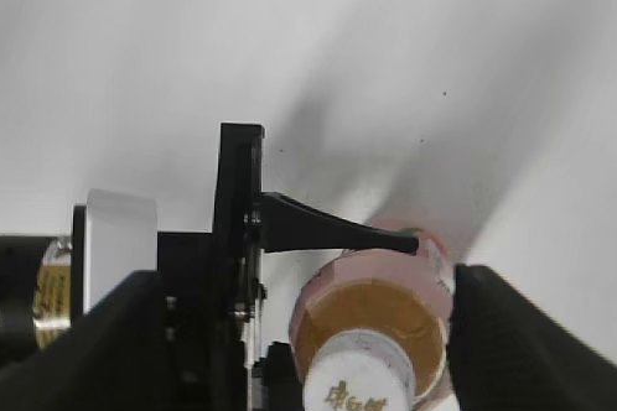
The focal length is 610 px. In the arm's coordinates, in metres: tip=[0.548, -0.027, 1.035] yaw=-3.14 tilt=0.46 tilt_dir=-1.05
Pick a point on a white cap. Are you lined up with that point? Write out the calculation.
White cap: at (359, 375)
Where the gripper would land: (367, 249)
Error right in the picture ≈ 0.005 m
Error up in the picture ≈ -0.024 m
Picture right, in the arm's axes = (cos(yaw), sin(yaw)) = (cos(-3.14), sin(-3.14)) = (-1.000, -0.002)
Picture up, in the arm's axes = (-sin(yaw), cos(yaw)) = (0.002, -1.000)
Move = error right × picture right + error up × picture up = 0.005 × (-1.000, -0.002) + (-0.024) × (0.002, -1.000) = (-0.005, 0.024) m
Goal = tip + move = (0.548, -0.027) + (-0.005, 0.024) = (0.543, -0.003) m
Distance to move = √((-0.005)² + 0.024²) = 0.025 m
Lined up (within 0.02 m)? 0.025 ≥ 0.02, so no
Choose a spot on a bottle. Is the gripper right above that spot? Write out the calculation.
Bottle: at (371, 316)
Where the gripper would land: (367, 249)
Error right in the picture ≈ 0.004 m
Error up in the picture ≈ -0.017 m
Picture right, in the arm's axes = (cos(yaw), sin(yaw)) = (cos(-3.14), sin(-3.14)) = (-1.000, -0.002)
Picture up, in the arm's axes = (-sin(yaw), cos(yaw)) = (0.002, -1.000)
Move = error right × picture right + error up × picture up = 0.004 × (-1.000, -0.002) + (-0.017) × (0.002, -1.000) = (-0.004, 0.017) m
Goal = tip + move = (0.548, -0.027) + (-0.004, 0.017) = (0.544, -0.010) m
Distance to move = √((-0.004)² + 0.017²) = 0.017 m
Lined up (within 0.02 m)? 0.017 < 0.02, so yes
